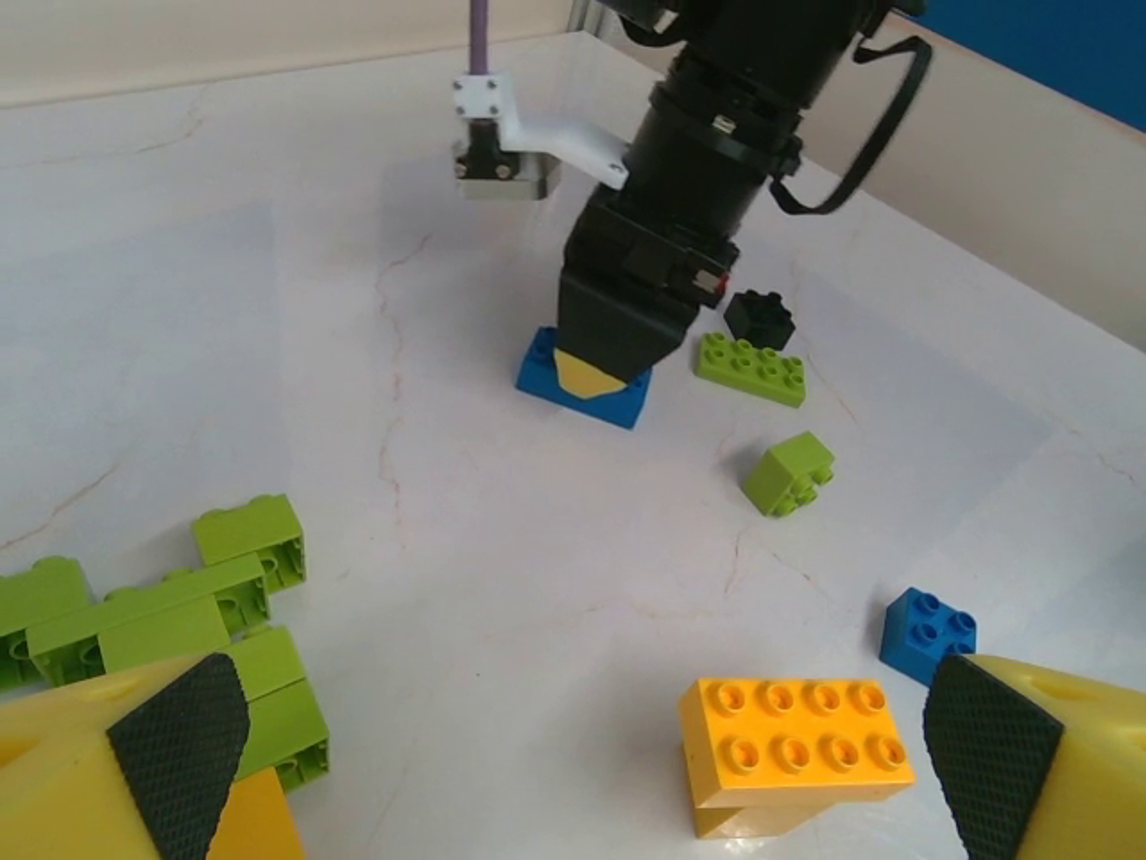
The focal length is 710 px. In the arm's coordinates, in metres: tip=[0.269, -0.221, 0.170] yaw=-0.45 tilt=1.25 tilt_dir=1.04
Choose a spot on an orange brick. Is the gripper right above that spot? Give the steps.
Orange brick: at (797, 742)
Spot straight below the gripper: below the picture
Offset right in the picture ≈ 0.085 m
Offset up in the picture ≈ 0.036 m
Picture right, in the arm's axes = (cos(yaw), sin(yaw)) = (cos(-0.45), sin(-0.45)) = (0.900, -0.435)
Picture up, in the arm's axes = (-sin(yaw), cos(yaw)) = (0.435, 0.900)
Move = offset right · picture right + offset up · picture up = 0.085 · (0.900, -0.435) + 0.036 · (0.435, 0.900) = (0.092, -0.005) m
Target = tip + move = (0.269, -0.221) + (0.092, -0.005) = (0.361, -0.226) m
Length of the move = √(0.092² + (-0.005)²) = 0.092 m
Lined up (within 0.02 m)? 0.092 ≥ 0.02, so no
